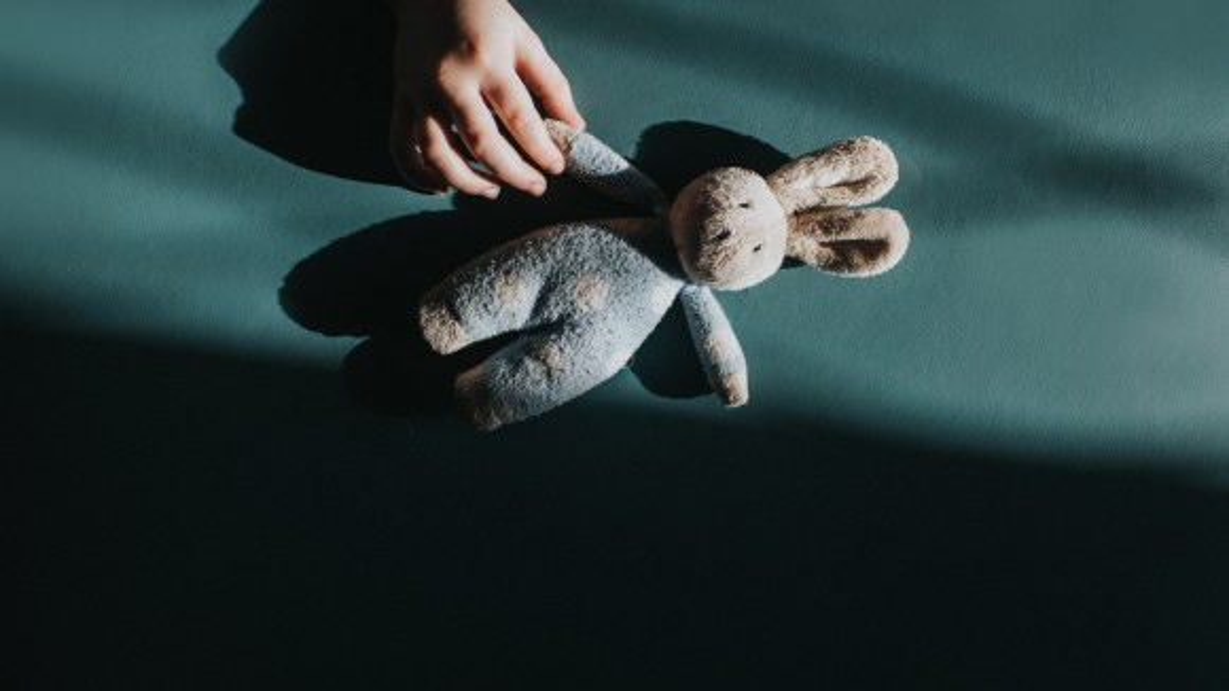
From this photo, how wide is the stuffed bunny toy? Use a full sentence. From the image, the width of the stuffed bunny toy is estimated at 154 mm.
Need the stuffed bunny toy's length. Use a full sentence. From one end to the other, the stuffed bunny toy is roughly 245 mm.
